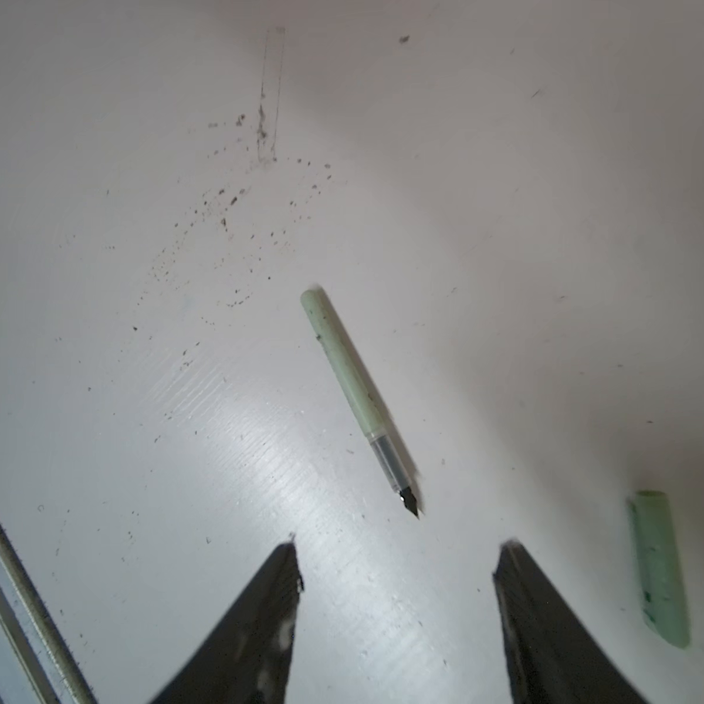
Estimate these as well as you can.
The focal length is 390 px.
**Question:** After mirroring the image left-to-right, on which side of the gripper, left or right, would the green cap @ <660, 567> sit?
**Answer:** left

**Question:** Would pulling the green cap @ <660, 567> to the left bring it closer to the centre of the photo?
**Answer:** yes

